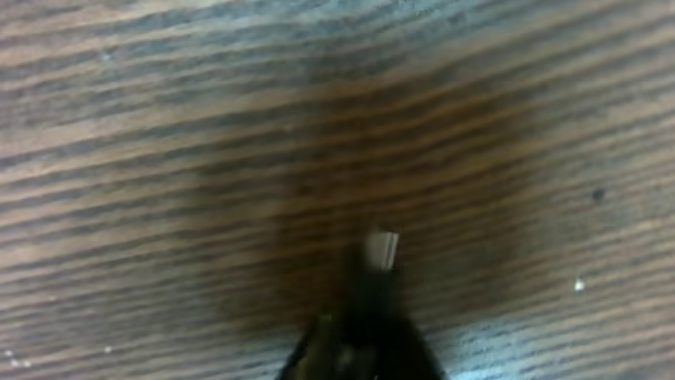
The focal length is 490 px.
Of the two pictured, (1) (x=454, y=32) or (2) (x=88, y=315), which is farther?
(2) (x=88, y=315)

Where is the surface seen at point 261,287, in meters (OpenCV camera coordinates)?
(-0.015, 0.019, 0.100)

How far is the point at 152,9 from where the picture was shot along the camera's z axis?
8.8cm

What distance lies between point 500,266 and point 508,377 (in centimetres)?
2.5

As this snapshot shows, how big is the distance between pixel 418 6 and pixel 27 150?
7.8 cm

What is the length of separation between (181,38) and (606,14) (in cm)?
7.7

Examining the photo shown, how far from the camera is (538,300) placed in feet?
0.318

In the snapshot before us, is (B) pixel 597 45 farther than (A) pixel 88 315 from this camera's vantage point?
No

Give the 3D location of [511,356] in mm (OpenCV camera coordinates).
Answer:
(36, 34, 100)

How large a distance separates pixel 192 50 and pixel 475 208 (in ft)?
0.198

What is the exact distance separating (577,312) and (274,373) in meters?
0.063

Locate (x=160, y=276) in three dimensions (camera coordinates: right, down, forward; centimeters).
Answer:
(-3.5, 1.7, 10.1)

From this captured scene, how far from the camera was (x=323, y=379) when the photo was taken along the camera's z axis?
0.068m

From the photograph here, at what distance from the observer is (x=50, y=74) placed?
0.304 ft

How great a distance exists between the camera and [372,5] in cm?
8.5

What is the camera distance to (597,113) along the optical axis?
86mm

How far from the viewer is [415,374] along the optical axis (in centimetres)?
6.8

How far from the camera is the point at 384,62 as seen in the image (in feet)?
0.286

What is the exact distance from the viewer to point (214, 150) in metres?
0.094

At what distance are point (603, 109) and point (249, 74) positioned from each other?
0.066 metres
